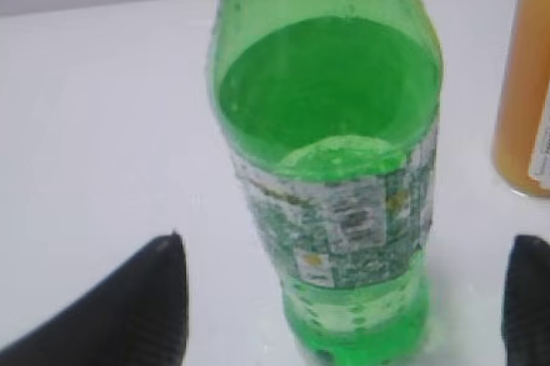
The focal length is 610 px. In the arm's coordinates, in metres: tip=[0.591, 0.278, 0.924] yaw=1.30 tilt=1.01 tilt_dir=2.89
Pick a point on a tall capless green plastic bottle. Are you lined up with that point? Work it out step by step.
Tall capless green plastic bottle: at (325, 136)
Spot straight below the gripper: below the image
Offset right in the image ≈ -0.004 m
Offset up in the image ≈ 0.038 m
Image right, in the arm's axes = (cos(yaw), sin(yaw)) = (cos(1.30), sin(1.30)) = (0.267, 0.964)
Image up, in the arm's axes = (-sin(yaw), cos(yaw)) = (-0.964, 0.267)
Move = offset right * image right + offset up * image up = -0.004 * (0.267, 0.964) + 0.038 * (-0.964, 0.267) = (-0.038, 0.006) m
Goal = tip + move = (0.591, 0.278) + (-0.038, 0.006) = (0.553, 0.284) m
Distance to move = sqrt((-0.038)^2 + 0.006^2) = 0.038 m
Lined up (within 0.02 m)? 0.038 >= 0.02, so no
